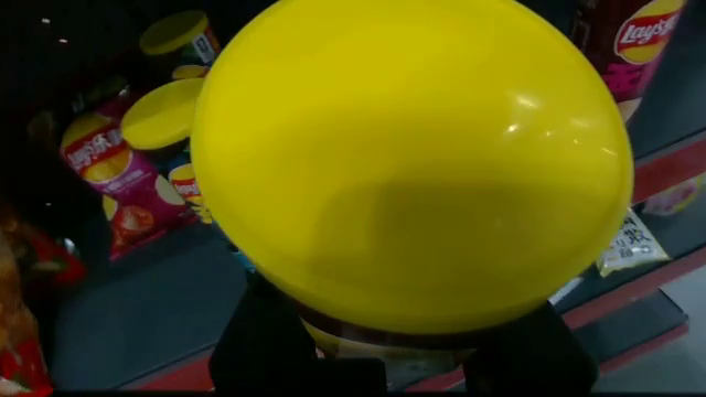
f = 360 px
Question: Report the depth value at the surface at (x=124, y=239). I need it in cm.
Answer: 46.9 cm

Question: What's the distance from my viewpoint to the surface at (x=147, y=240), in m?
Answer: 0.474 m

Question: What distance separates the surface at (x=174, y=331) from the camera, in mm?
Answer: 399 mm

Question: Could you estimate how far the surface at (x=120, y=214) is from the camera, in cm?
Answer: 44.6 cm

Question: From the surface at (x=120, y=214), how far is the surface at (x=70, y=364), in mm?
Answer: 173 mm

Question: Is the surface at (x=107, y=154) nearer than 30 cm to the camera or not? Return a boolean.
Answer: false

